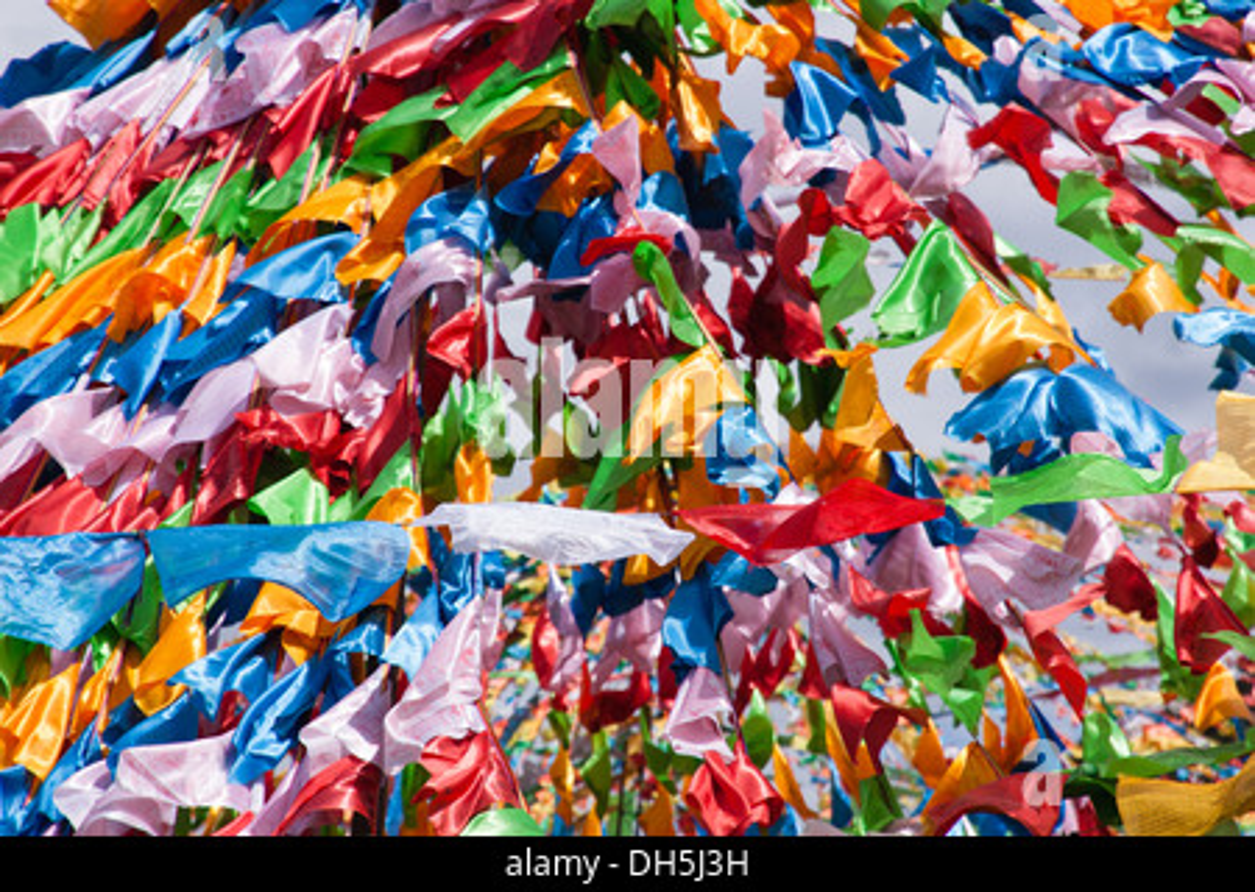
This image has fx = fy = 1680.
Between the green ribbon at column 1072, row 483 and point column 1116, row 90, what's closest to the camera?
green ribbon at column 1072, row 483
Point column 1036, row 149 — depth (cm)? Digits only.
229.2
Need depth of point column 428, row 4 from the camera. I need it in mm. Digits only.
2491
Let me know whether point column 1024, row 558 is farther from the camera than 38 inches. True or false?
true
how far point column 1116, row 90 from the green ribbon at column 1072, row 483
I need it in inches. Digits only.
29.0
